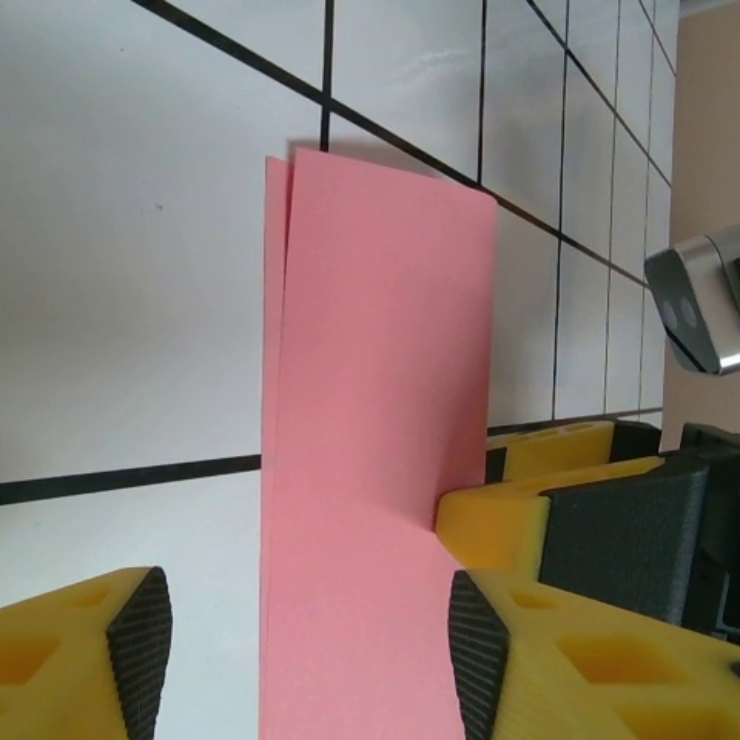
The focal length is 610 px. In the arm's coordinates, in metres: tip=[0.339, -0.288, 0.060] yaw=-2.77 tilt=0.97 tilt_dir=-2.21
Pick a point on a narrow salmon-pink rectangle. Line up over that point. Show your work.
Narrow salmon-pink rectangle: pixel (373, 401)
Going straight down, the gripper lands at: (118, 537)
Gap right in the picture ~ 0.081 m
Gap up in the picture ~ 0.025 m
Picture right, in the arm's axes = (cos(yaw), sin(yaw)) = (cos(-2.77), sin(-2.77)) = (-0.932, -0.363)
Picture up, in the arm's axes = (-sin(yaw), cos(yaw)) = (0.363, -0.932)
Move = gap right * picture right + gap up * picture up = 0.081 * (-0.932, -0.363) + 0.025 * (0.363, -0.932) = (-0.066, -0.053) m
Goal = tip + move = (0.339, -0.288) + (-0.066, -0.053) = (0.273, -0.341) m
Distance to move = sqrt((-0.066)**2 + (-0.053)**2) = 0.085 m
Lined up already (within 0.02 m)? 0.085 >= 0.02, so no
